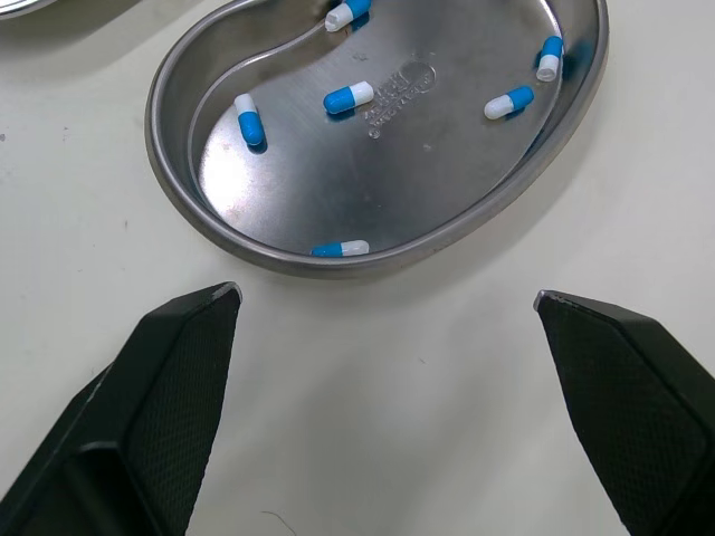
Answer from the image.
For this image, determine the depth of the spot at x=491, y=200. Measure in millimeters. 134 millimeters
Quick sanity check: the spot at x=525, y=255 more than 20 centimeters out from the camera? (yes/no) no
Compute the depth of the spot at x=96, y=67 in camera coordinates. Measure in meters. 0.173 meters
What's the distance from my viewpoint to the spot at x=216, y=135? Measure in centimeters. 16.1 centimeters
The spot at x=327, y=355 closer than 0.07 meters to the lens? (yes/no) no
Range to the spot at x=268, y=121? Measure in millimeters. 167 millimeters
